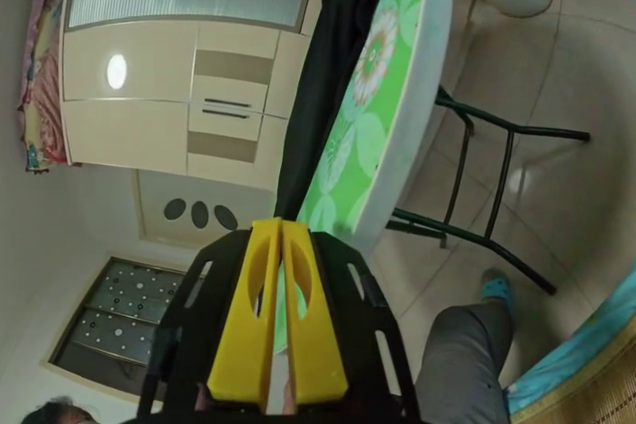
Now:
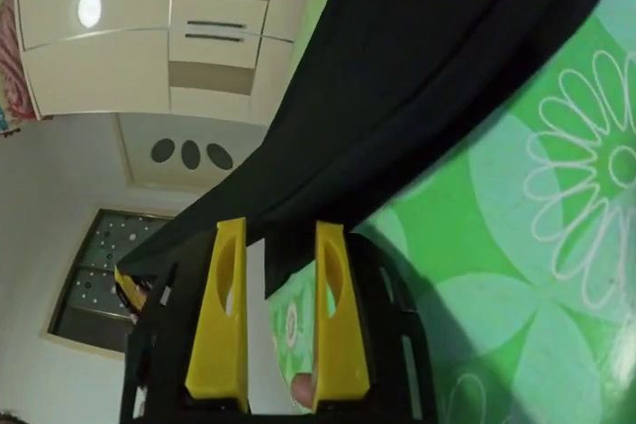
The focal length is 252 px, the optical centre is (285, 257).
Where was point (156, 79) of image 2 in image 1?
[176, 145]
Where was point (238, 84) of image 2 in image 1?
[243, 153]
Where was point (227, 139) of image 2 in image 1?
[233, 202]
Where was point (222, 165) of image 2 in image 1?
[226, 225]
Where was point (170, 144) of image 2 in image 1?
[182, 204]
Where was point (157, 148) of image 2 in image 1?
[169, 207]
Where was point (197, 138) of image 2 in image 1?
[207, 199]
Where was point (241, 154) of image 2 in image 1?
[245, 216]
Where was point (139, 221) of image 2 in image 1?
[147, 271]
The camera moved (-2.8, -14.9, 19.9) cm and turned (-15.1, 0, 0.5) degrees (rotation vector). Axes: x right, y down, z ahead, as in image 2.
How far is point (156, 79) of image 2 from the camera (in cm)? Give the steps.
Match in image 1: (176, 145)
Lens distortion: too large to triangulate
Depth ≈ 112.2 cm
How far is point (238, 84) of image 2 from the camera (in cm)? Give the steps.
Match in image 1: (243, 153)
Lens distortion: too large to triangulate
Depth ≈ 119.7 cm
